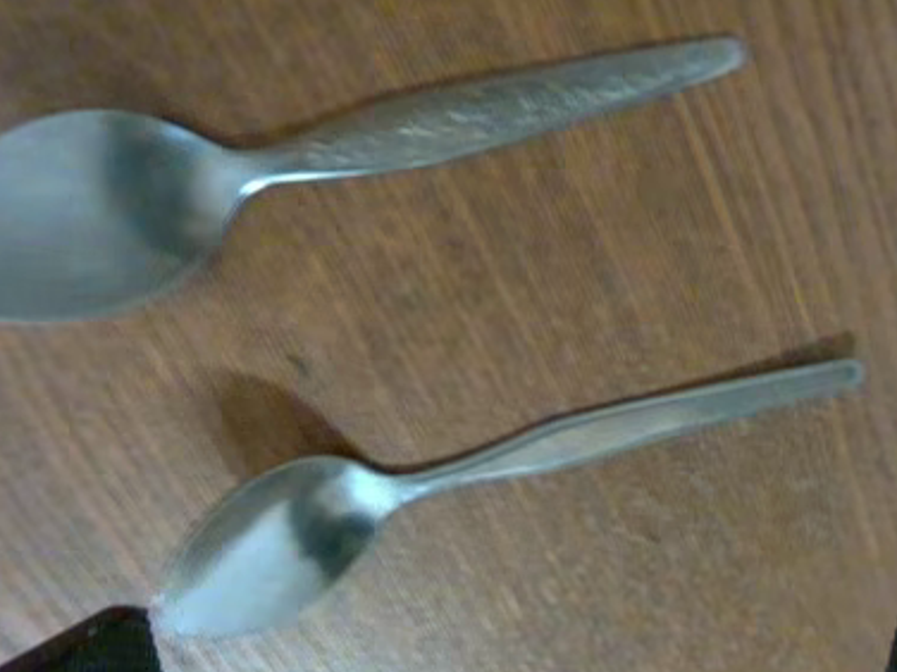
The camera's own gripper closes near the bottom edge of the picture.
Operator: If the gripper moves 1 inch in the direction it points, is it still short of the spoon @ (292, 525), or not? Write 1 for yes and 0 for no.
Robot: 1
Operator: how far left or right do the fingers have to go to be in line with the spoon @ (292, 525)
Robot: Left 1.7 inches.
